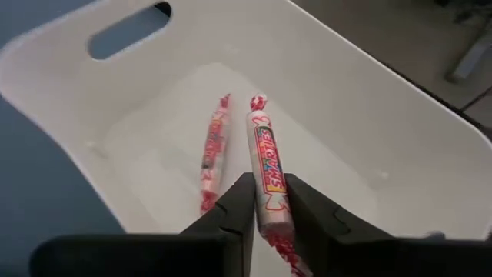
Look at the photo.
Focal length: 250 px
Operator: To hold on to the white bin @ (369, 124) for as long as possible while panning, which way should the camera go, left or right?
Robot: right
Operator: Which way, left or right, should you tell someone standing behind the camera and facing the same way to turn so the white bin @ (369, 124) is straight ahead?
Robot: right
